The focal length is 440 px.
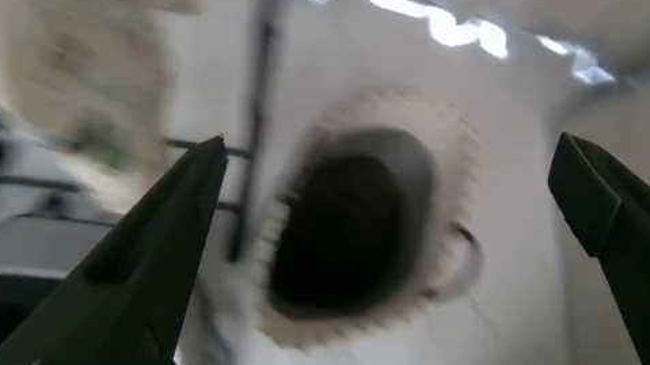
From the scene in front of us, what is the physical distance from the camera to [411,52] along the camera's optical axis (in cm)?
134.9

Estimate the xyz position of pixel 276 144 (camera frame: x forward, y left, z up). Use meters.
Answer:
(1.201, 0.130, 0.104)

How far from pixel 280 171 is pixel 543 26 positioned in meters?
1.00

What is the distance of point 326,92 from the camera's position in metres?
1.26

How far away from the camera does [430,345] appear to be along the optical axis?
116.6 cm

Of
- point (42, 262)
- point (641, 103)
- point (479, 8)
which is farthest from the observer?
point (479, 8)

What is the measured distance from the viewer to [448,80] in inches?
53.47

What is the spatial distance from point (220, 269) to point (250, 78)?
1.702 feet

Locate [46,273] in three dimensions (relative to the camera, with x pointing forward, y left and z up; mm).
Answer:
(823, 494, -161)

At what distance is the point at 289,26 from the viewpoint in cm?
128.1

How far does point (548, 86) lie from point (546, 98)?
0.05 meters

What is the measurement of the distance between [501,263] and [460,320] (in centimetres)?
20.9

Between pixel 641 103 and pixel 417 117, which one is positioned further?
pixel 641 103

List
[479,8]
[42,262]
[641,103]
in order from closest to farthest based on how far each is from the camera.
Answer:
[42,262]
[641,103]
[479,8]

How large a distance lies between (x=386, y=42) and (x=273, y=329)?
0.95m

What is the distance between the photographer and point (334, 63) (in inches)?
50.62

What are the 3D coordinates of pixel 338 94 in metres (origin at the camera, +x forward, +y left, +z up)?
(1.271, -0.042, 0.257)

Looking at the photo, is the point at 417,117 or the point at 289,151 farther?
the point at 289,151

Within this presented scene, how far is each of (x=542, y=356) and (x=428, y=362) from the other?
351 millimetres

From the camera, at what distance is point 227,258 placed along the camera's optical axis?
111.5cm

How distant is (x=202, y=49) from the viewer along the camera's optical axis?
1.22 metres

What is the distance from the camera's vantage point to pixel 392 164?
1076 mm

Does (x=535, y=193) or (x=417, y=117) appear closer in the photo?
(x=417, y=117)
